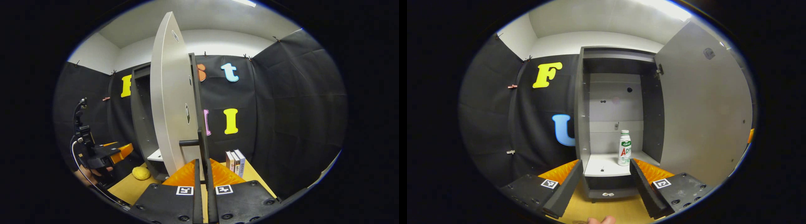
The estimated depth of the spot at [266, 179] from the camera is 68.6 cm.
The estimated depth of the spot at [145, 155] from the camera is 45.9 cm.
The estimated depth of the spot at [264, 128] from the camera is 87.9 cm.
The estimated depth of the spot at [227, 123] from the camera is 96.4 cm.
The estimated depth of the spot at [268, 146] from the camera is 79.7 cm.
The estimated depth of the spot at [257, 112] from the camera is 97.6 cm.
